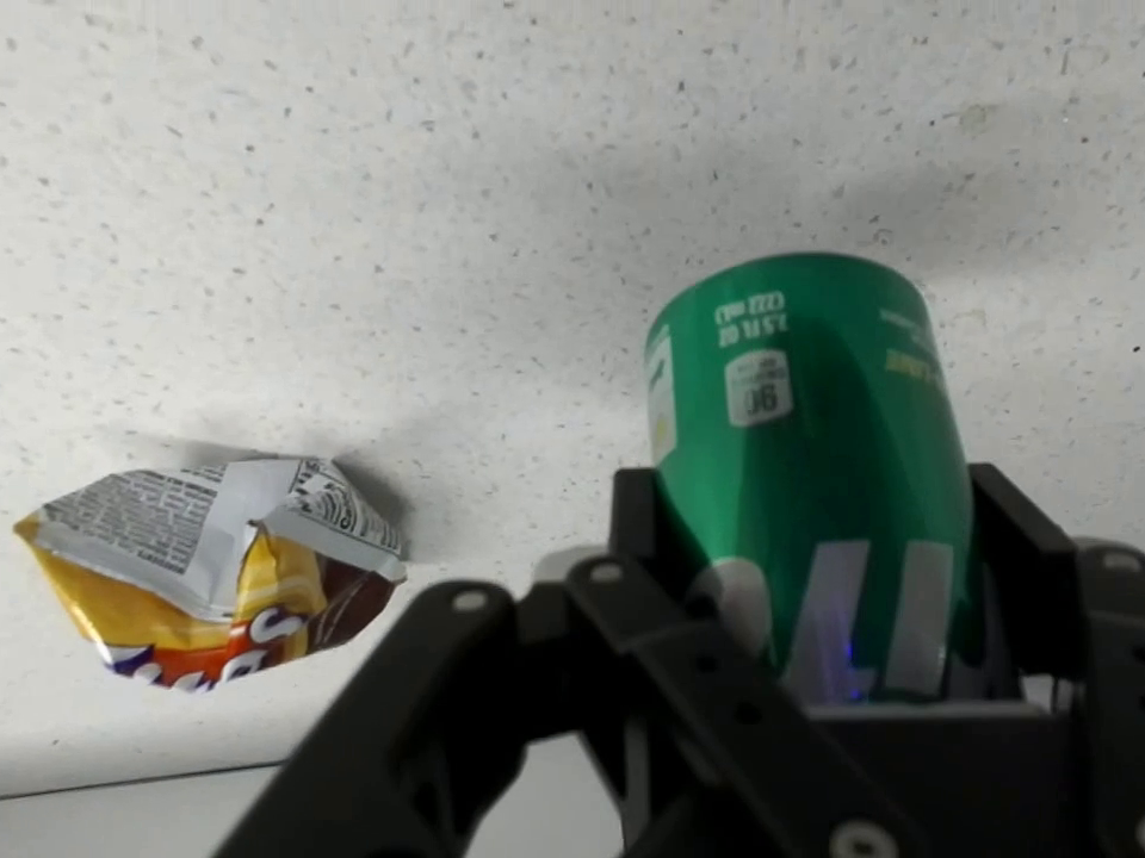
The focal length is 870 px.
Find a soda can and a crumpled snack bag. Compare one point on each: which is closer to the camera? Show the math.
Soda can: at (811, 393), depth ≈ 13.7 cm
Crumpled snack bag: at (186, 541), depth ≈ 27.6 cm
Compare the depths: 13.7 < 27.6
Closer: soda can
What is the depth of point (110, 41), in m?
0.20
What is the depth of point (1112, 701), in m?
0.09
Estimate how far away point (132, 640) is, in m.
0.26
